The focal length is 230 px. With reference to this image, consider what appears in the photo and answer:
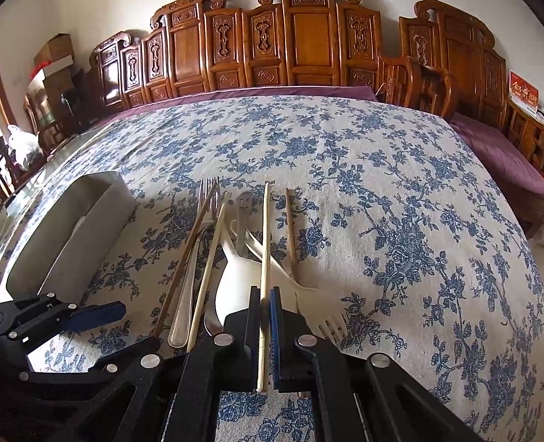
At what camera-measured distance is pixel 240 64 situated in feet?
3.41

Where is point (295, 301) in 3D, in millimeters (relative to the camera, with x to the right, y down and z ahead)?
(17, 57, 158)

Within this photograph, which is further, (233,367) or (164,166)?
(164,166)

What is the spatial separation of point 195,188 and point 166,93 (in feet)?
4.36

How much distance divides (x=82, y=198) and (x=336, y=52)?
3.880ft

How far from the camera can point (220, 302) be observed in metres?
0.15

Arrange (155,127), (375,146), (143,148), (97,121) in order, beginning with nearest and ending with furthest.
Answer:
(375,146)
(143,148)
(155,127)
(97,121)

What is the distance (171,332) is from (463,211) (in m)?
0.34

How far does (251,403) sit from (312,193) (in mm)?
214

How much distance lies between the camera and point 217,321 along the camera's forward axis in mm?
164

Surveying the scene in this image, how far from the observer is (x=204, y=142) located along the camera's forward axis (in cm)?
38.3

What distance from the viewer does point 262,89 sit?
99.9 centimetres

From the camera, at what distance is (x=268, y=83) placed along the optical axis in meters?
1.08

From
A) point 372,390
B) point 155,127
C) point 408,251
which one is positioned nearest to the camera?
point 372,390

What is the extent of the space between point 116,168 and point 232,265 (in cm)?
36.9

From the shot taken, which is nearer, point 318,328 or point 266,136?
point 318,328

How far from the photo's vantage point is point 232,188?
276mm

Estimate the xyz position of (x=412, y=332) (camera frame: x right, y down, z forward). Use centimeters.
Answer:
(10.9, 8.3, 14.1)

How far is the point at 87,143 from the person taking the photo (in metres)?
0.55

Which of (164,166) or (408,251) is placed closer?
(408,251)

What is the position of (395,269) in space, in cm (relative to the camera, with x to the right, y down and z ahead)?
(11.0, 4.1, 18.2)

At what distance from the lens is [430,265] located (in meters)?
0.18

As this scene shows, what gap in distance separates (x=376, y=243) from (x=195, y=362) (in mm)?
189
